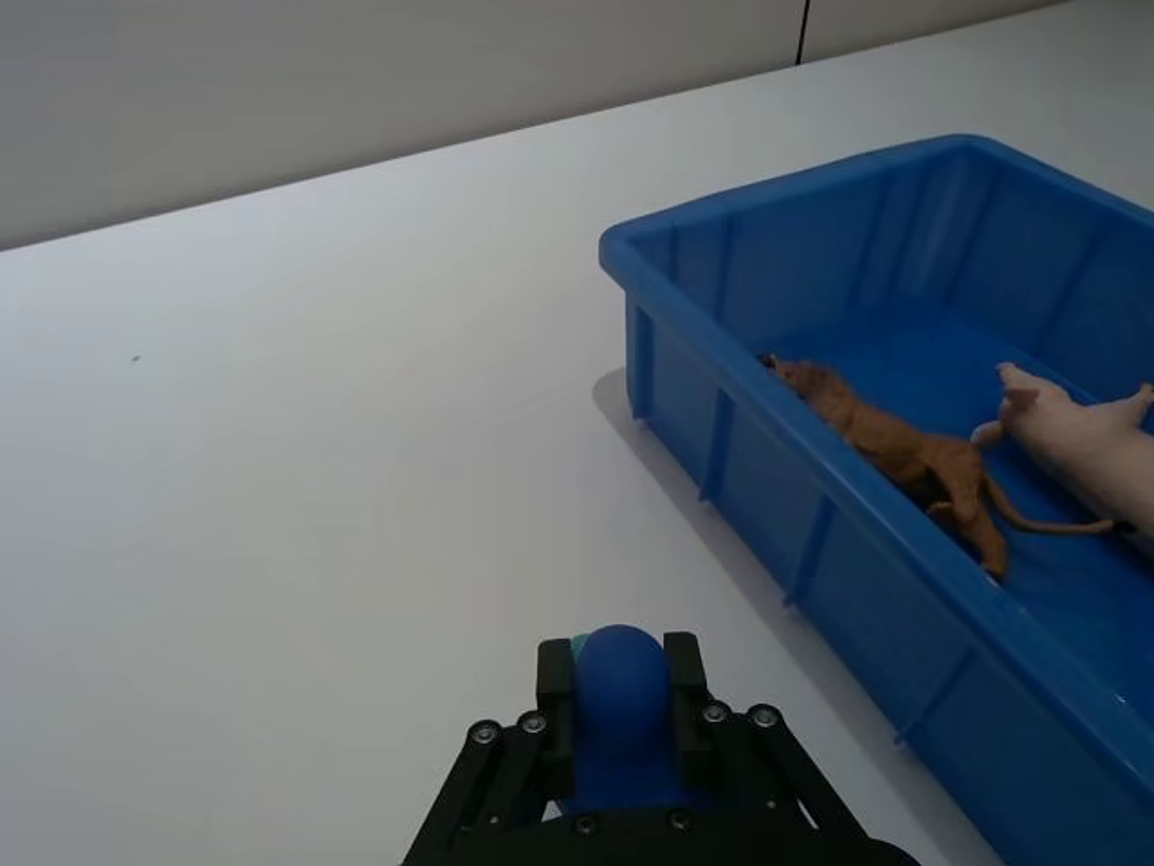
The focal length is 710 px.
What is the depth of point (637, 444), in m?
0.267
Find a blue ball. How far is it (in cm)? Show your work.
Location: (626, 717)
Edges: (576, 691), (668, 691)
Apparent size = 668 - 576 = 92 px
Actual size ~ 2.0 cm
Distance from the camera = focal length * actual size / apparent size = 710 * 2.0 / 92 = 15.4 cm
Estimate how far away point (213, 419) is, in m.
0.264
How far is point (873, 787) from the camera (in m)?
0.181
